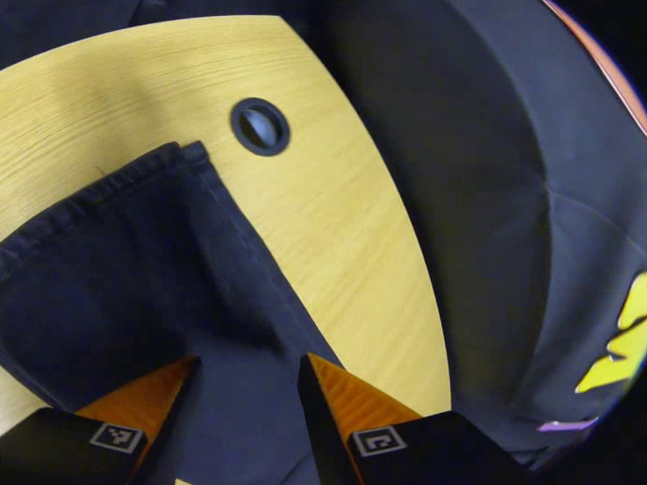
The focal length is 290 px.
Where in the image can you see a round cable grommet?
[259,126]

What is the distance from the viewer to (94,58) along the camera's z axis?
4.08 inches

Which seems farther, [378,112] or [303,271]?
[378,112]

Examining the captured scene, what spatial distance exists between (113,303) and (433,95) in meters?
0.33

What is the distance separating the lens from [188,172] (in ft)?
0.47

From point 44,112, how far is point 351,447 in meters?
0.23

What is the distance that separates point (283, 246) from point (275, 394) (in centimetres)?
12.2

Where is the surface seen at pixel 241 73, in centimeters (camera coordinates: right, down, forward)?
(-5.7, -15.6, 18.8)

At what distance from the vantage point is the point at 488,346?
418mm

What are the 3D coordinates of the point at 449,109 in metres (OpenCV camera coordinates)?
(0.135, -0.149, 0.241)

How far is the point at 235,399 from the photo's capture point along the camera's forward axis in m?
0.15

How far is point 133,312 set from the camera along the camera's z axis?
0.380ft

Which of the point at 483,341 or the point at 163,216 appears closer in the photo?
the point at 163,216

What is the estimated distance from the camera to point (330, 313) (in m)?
0.23

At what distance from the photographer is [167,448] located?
0.199 ft

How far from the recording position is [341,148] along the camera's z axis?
26.2 cm

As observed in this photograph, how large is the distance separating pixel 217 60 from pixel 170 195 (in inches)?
5.55

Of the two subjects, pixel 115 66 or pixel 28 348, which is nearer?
pixel 28 348
